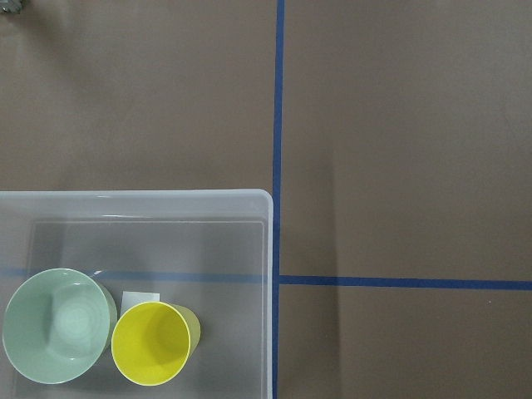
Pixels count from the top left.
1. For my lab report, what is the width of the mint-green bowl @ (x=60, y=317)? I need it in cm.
roughly 11 cm
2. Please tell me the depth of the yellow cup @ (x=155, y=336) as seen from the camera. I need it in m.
roughly 0.44 m
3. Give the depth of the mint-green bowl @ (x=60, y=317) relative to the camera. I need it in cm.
roughly 46 cm
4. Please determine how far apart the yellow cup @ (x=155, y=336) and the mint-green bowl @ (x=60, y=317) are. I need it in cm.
roughly 12 cm
